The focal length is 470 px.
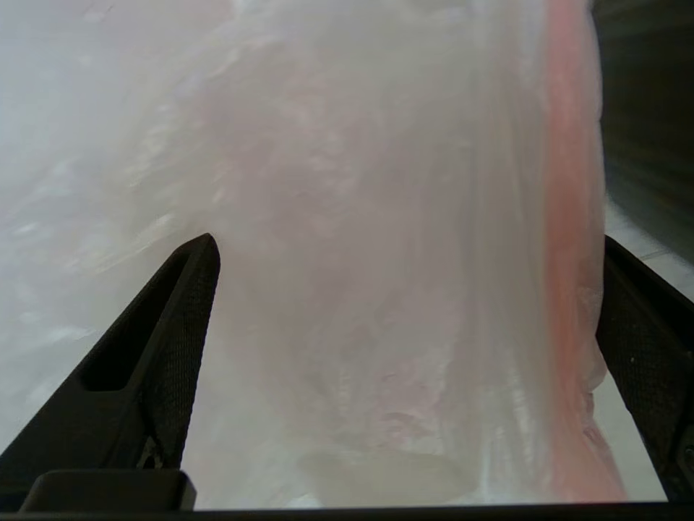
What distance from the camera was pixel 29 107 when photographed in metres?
0.199

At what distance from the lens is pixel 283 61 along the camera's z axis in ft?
0.599

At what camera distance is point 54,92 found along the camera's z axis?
0.198 m

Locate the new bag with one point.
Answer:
[350, 239]

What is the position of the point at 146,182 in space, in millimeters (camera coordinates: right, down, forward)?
(-85, -33, 199)

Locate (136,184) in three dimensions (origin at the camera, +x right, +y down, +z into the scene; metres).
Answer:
(-0.089, -0.032, 0.199)

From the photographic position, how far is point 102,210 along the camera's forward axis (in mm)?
200

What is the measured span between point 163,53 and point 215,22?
2.7 cm

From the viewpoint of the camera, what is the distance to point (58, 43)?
7.47 inches

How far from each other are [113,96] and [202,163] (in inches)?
1.87

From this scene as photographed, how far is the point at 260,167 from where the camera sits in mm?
191

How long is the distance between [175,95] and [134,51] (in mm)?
25

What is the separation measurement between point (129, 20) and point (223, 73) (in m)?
0.046

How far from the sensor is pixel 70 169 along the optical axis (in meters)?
0.201

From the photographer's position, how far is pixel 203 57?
7.29 inches
